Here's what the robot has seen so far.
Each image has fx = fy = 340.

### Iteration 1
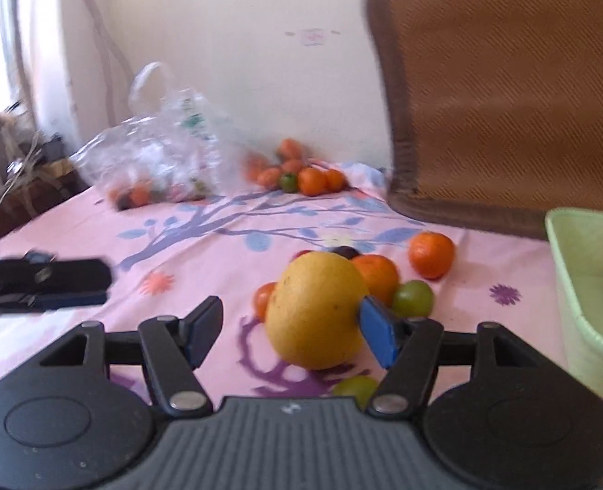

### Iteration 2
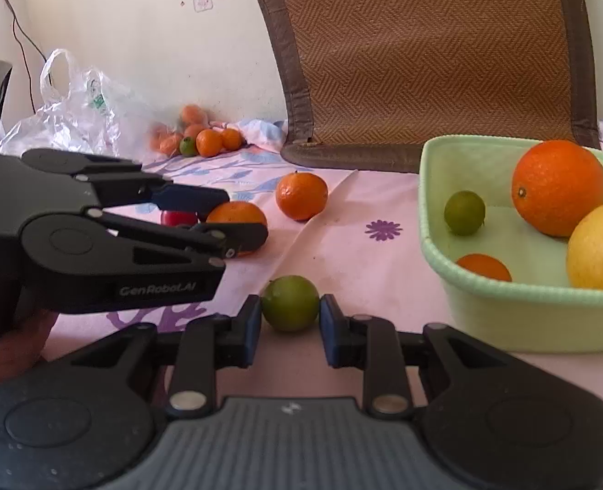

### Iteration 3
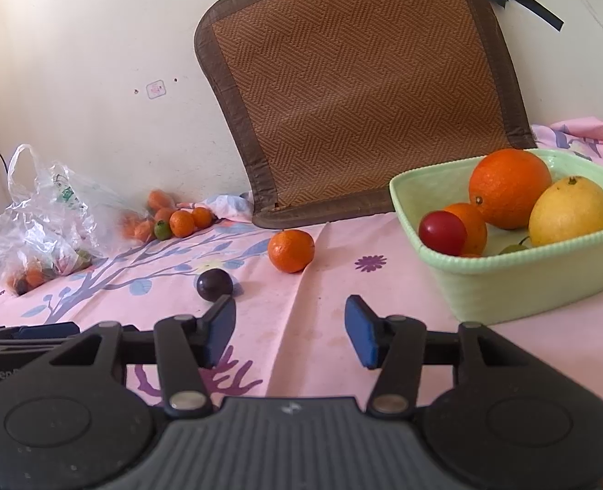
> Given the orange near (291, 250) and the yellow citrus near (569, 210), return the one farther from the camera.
orange
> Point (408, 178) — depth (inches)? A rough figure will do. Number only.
11
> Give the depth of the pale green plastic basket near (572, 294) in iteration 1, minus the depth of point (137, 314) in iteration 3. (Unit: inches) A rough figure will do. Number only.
-6
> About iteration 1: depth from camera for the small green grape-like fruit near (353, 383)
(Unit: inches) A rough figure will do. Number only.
6
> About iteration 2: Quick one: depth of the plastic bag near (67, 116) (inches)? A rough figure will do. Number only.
17
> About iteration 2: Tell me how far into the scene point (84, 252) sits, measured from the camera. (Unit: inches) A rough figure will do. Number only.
4
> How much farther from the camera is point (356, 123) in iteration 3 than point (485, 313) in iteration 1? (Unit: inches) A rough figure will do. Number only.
8
